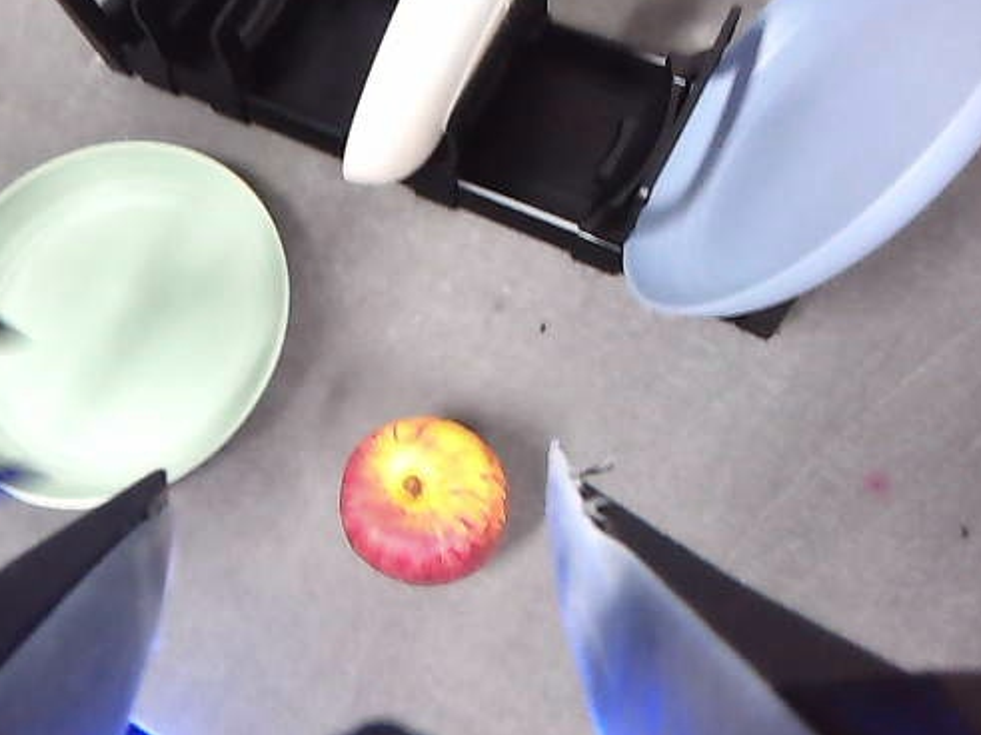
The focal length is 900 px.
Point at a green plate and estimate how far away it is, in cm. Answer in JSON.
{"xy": [114, 314], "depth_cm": 48.5}
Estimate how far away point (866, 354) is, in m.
0.41
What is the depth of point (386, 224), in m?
0.48
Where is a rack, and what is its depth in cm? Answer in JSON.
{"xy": [314, 44], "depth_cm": 51.7}
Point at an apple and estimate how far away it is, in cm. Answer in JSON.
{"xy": [426, 496], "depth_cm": 36.6}
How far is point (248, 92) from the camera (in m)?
0.50
